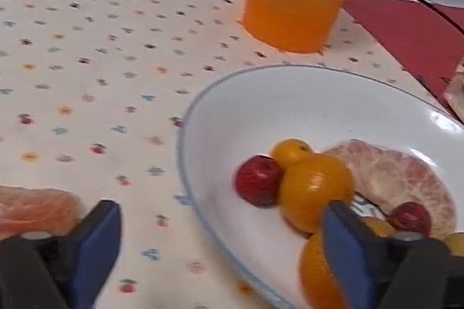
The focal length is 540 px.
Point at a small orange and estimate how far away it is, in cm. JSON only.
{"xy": [320, 180], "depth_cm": 24.6}
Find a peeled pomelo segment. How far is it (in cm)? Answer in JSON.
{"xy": [392, 176], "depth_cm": 29.1}
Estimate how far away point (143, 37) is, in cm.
40.0
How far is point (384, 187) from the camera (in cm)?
28.7
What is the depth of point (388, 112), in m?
0.336
